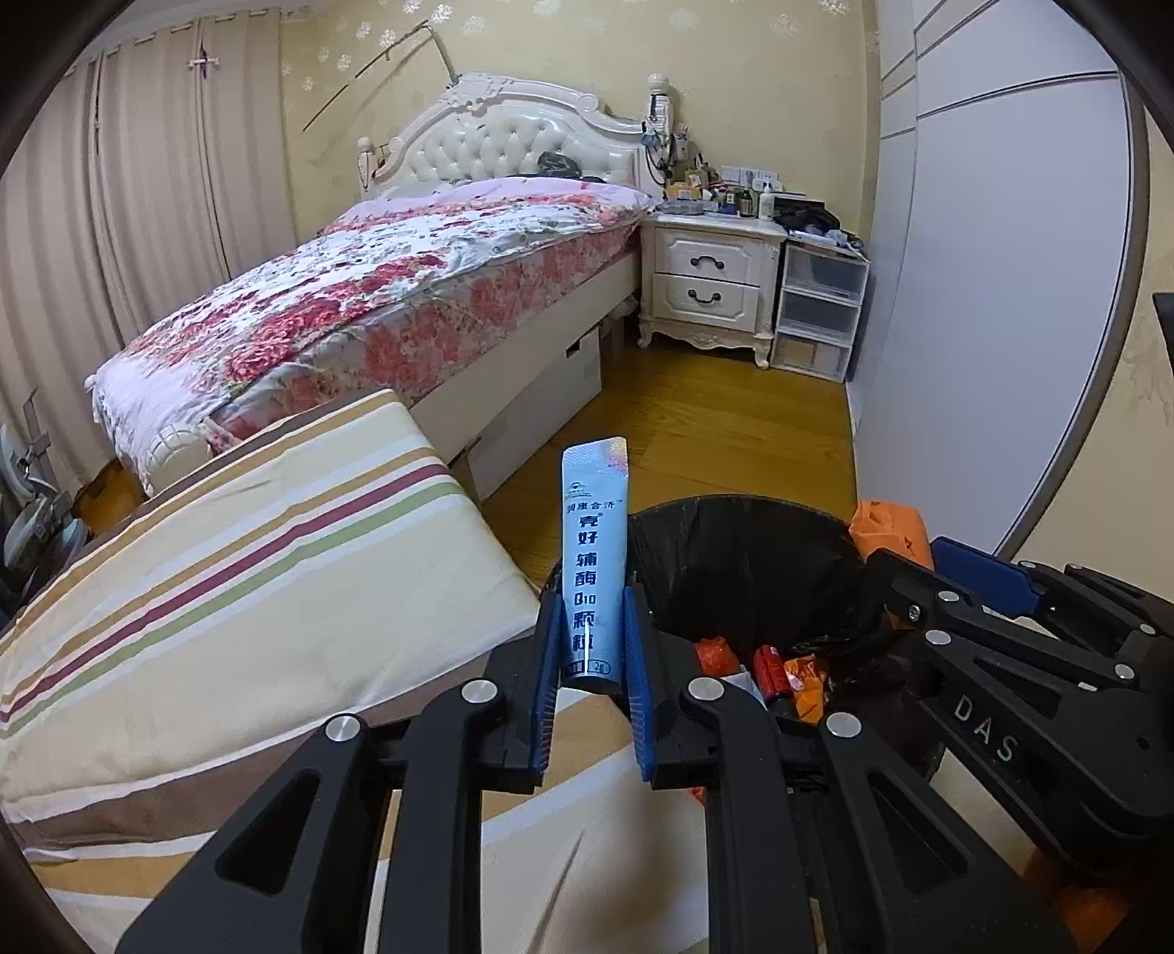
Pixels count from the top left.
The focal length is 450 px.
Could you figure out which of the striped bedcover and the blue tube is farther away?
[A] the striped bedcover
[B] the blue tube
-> A
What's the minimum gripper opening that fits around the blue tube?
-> 1.7 centimeters
